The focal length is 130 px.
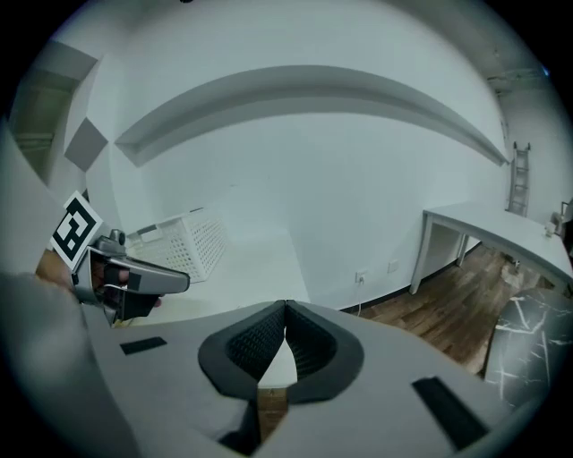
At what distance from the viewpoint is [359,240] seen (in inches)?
28.66

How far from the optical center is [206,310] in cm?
27.5

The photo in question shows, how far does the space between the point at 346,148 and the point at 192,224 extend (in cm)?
72.3

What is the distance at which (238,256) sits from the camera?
52.2 centimetres

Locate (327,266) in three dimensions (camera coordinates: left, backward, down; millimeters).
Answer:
(-230, -764, 202)

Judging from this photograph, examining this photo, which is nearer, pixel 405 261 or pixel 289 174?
pixel 289 174

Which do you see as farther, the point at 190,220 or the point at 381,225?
the point at 381,225

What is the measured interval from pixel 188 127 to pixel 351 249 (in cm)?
109.0

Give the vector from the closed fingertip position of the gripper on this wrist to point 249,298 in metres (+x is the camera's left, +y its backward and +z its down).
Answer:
(0.088, -0.199, 0.110)

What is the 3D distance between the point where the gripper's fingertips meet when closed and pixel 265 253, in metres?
0.415

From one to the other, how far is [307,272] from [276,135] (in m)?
0.732

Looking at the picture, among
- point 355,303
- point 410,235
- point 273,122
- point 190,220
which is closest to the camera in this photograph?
point 190,220

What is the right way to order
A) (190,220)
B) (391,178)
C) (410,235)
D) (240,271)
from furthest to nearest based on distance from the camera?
(410,235)
(391,178)
(240,271)
(190,220)

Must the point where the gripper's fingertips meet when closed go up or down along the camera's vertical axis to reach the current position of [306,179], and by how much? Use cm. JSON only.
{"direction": "up", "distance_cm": 30.1}

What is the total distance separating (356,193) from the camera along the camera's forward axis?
2.109ft

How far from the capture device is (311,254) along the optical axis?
732 mm

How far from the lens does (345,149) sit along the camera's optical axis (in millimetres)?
569

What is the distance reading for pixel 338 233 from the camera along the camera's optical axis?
70.6 cm

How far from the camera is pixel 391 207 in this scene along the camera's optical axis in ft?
2.226

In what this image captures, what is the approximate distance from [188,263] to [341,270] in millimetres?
778

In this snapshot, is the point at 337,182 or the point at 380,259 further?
the point at 380,259

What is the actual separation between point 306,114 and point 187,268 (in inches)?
30.82

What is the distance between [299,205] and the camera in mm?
645

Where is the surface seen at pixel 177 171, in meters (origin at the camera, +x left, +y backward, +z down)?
(0.560, -0.539, -0.309)

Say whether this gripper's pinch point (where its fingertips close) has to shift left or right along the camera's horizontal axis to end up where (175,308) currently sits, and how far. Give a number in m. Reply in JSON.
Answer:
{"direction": "left", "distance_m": 0.305}

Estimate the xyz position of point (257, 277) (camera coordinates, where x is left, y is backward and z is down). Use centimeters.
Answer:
(9.0, -38.0, 13.5)

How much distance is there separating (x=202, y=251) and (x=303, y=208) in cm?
47.0
